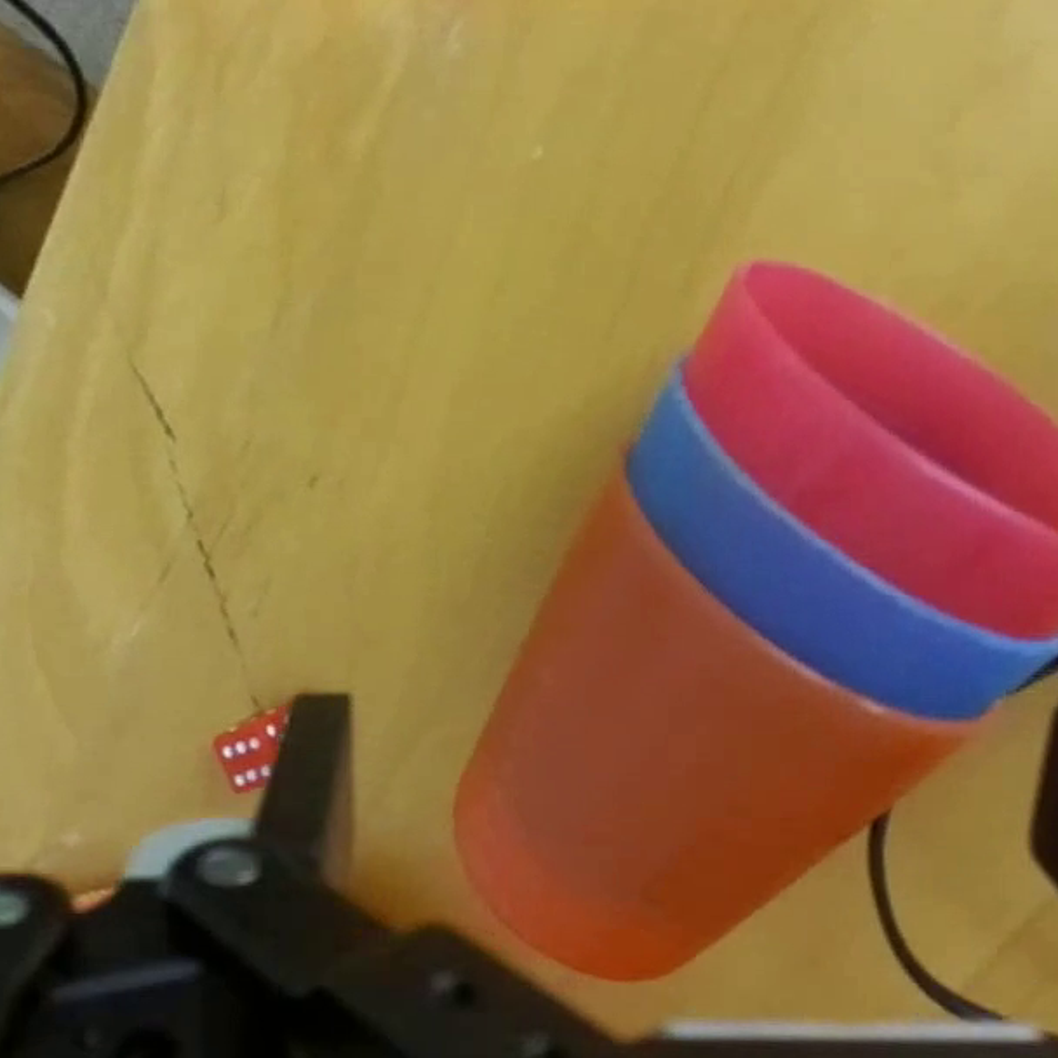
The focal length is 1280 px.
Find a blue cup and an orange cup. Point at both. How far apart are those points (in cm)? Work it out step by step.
Blue cup: pixel (829, 566), depth ≈ 17.8 cm
Orange cup: pixel (670, 750), depth ≈ 20.2 cm
Offset in the image plane ≈ 3.3 cm
Depth offset = 20.2 - 17.8 = 2.4 cm
Total distance = sqrt(offset in the image plane^2 + depth offset^2) = sqrt(3.3^2 + 2.4^2) = 4.1 cm
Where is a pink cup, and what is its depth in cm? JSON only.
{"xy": [897, 451], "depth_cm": 16.9}
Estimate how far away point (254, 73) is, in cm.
27.8
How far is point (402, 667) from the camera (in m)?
0.297
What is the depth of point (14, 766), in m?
0.354
